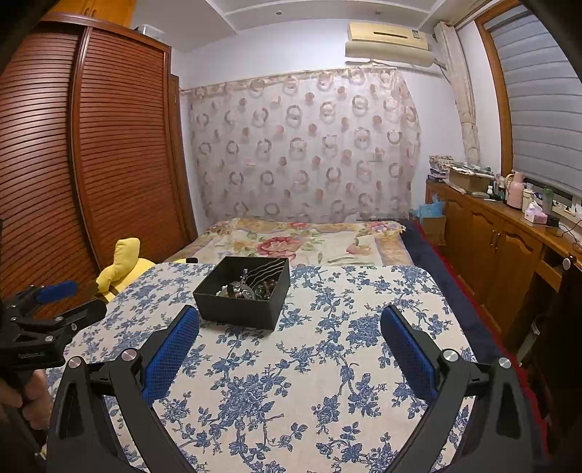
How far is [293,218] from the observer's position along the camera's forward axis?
228.7 cm

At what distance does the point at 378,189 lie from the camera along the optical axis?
2.026m

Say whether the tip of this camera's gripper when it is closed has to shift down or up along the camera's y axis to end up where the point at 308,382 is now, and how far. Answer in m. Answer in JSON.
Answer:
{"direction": "down", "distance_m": 0.126}

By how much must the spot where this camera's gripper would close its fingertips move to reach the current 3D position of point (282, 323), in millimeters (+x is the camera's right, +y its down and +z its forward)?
(-13, 84, 202)

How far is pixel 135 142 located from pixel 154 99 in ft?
1.109

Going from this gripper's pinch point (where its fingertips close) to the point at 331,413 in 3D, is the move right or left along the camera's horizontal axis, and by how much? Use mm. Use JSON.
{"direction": "right", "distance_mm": 44}

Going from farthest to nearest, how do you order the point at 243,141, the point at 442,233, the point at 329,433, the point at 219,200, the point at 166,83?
1. the point at 219,200
2. the point at 243,141
3. the point at 442,233
4. the point at 166,83
5. the point at 329,433

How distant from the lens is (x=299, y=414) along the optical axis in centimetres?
19.1

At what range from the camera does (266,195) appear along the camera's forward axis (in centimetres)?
223.1

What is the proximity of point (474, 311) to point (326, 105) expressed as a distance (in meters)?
2.000

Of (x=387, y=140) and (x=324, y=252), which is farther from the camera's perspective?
(x=387, y=140)

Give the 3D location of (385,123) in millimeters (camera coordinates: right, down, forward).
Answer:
(909, -1156, 1757)

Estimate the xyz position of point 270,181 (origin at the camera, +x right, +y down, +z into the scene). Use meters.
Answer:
(-0.188, -0.641, 2.164)

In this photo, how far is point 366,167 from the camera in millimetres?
1969

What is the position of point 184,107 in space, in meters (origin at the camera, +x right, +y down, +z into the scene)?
(-1.154, -1.505, 1.915)

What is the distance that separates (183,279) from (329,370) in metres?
0.380

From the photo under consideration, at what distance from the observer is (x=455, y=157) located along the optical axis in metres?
1.738

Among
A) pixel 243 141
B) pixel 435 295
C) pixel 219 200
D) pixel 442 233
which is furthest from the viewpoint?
pixel 219 200

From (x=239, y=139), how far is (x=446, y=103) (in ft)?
7.284

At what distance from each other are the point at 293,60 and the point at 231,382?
7.989 feet

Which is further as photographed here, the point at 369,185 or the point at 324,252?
the point at 369,185

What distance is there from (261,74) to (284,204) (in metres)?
1.400

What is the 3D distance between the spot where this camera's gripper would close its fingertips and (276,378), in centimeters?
16.8

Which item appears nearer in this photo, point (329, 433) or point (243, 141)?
point (329, 433)

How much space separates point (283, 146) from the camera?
201.7 cm

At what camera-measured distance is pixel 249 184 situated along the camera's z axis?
2.203 metres

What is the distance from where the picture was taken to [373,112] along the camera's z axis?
1744 mm
